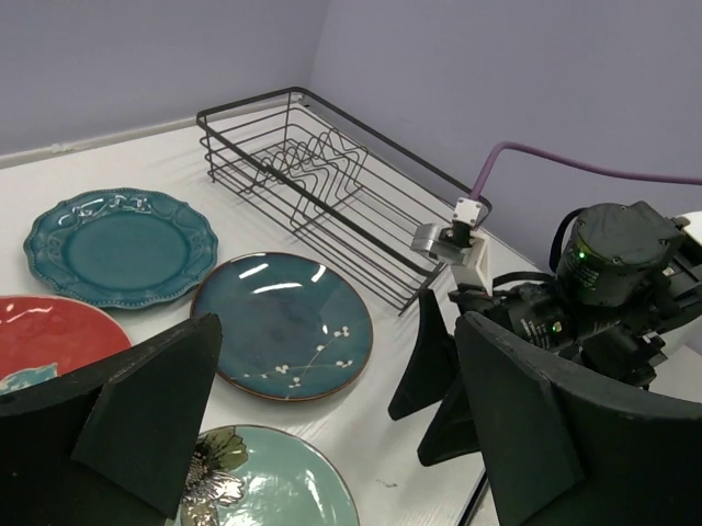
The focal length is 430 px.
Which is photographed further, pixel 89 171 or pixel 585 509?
pixel 89 171

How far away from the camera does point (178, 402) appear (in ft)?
0.370

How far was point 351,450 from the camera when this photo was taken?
1.452 feet

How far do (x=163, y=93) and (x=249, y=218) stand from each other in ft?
0.949

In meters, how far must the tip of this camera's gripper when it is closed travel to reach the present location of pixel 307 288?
0.413

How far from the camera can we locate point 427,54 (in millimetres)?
812

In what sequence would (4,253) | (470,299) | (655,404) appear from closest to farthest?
(655,404), (470,299), (4,253)

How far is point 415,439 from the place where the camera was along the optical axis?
0.475 meters

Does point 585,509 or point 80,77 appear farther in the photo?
point 80,77

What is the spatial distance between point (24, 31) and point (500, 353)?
0.675 meters

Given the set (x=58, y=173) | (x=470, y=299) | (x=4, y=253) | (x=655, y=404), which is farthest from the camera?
(x=58, y=173)

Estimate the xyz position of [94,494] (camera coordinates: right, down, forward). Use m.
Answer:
(-0.047, 0.041, 0.077)

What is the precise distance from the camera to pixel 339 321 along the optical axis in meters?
0.539

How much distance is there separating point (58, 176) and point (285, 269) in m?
0.335

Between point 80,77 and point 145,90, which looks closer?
point 80,77

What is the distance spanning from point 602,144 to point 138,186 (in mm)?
731

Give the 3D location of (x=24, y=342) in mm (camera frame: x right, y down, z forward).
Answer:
(-310, 69, 400)

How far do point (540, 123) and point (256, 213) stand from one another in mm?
513

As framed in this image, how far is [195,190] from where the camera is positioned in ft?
2.116

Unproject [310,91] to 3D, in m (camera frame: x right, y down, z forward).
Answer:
(-0.102, -0.419, 1.005)

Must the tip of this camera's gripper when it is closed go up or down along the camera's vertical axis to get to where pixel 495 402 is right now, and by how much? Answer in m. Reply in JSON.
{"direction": "down", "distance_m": 0.018}

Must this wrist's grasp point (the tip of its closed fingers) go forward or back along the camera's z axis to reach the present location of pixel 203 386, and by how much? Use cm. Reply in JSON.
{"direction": "back", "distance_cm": 1.8}

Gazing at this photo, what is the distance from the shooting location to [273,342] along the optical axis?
497mm

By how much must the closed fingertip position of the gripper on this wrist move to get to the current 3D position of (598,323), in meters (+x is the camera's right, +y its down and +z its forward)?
(0.193, 0.025, 0.177)

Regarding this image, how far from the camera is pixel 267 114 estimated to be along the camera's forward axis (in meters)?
0.879

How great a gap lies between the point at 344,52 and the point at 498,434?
95.3 centimetres

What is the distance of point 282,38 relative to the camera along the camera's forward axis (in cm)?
85.2
